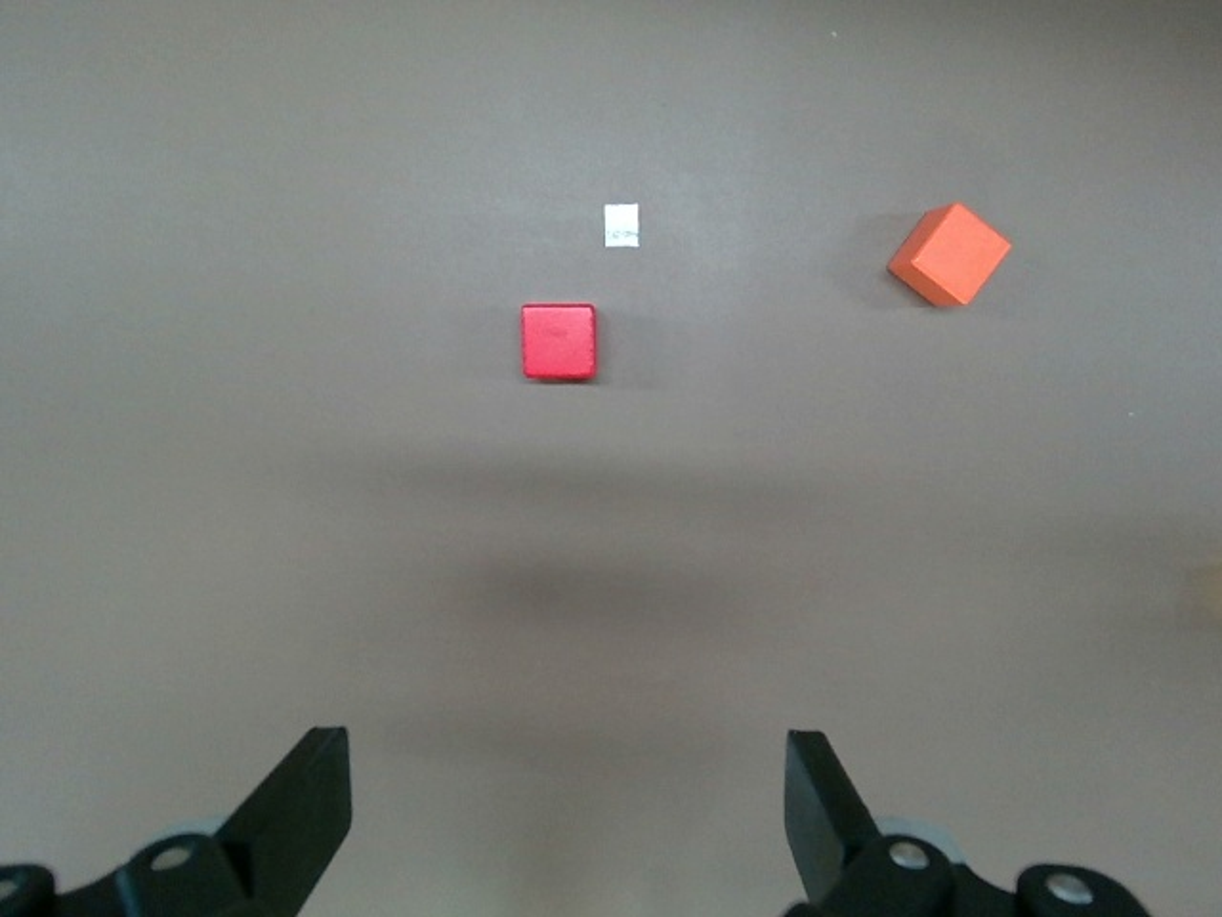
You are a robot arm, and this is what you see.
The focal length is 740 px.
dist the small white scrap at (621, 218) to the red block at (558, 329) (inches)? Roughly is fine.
4 in

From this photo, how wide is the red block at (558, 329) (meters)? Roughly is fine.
0.05 m

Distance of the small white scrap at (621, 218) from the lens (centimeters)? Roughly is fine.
53 cm

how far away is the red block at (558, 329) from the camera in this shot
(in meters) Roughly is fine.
0.50 m

